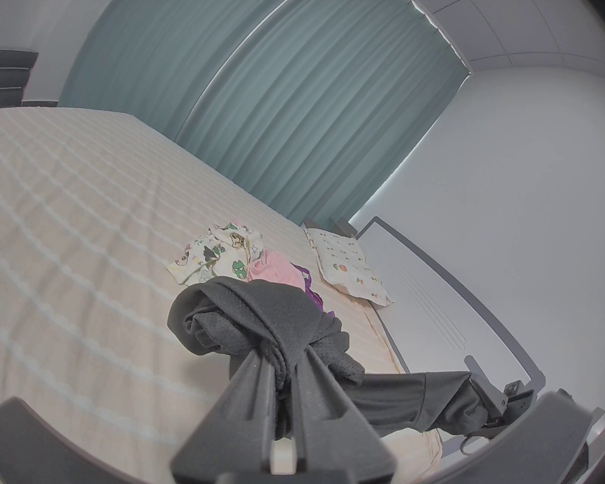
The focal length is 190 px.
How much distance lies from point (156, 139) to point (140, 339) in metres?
1.169

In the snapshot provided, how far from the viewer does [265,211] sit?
3.948ft

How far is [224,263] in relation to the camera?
16.24 inches

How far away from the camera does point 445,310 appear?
2.470 ft

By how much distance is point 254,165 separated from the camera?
1.539m

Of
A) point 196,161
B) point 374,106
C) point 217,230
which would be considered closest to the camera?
point 217,230

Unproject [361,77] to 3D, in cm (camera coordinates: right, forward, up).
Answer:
(53.1, 130.5, 137.9)

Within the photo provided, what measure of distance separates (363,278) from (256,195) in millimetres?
1148

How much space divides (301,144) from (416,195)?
987 millimetres

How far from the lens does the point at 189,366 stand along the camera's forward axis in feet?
0.784

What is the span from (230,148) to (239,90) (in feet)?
1.592

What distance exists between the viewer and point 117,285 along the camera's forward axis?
0.237 m

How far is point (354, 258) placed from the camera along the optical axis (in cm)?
122.0

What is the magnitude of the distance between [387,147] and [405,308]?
1.417 metres

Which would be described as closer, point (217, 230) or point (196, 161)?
point (217, 230)

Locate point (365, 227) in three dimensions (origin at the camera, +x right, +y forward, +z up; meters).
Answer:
(0.516, 1.564, 0.117)

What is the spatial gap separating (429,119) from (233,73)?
1805 mm

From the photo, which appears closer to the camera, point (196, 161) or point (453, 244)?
point (453, 244)

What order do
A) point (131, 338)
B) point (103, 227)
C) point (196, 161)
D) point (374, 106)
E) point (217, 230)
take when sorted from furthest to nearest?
point (374, 106) > point (196, 161) > point (217, 230) > point (103, 227) > point (131, 338)

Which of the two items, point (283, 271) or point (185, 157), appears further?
point (185, 157)

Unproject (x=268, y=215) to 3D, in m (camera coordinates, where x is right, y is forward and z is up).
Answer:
(-0.212, 1.178, 0.167)

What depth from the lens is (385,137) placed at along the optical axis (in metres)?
1.578

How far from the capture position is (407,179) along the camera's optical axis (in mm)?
1491
